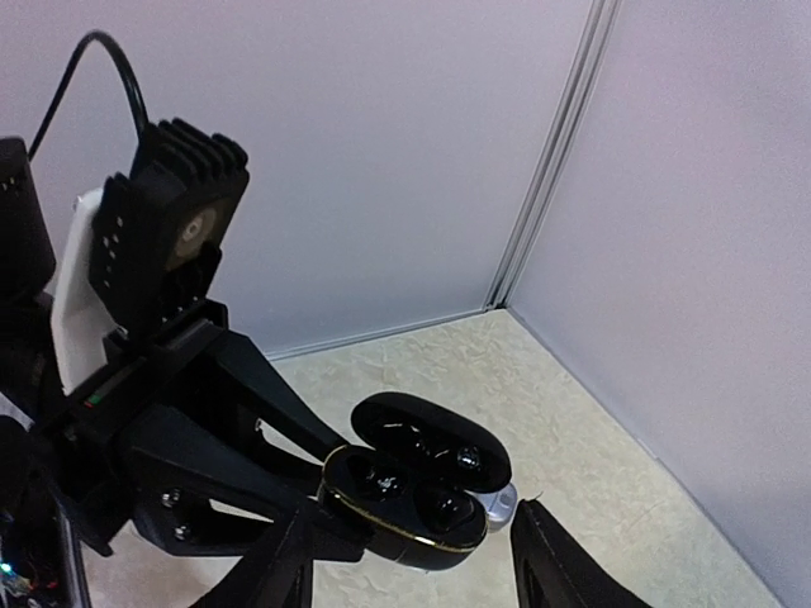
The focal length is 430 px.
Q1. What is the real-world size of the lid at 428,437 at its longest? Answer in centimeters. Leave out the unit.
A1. 5

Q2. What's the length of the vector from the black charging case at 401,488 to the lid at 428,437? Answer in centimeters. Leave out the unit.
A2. 2

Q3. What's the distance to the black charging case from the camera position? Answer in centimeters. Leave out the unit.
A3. 12

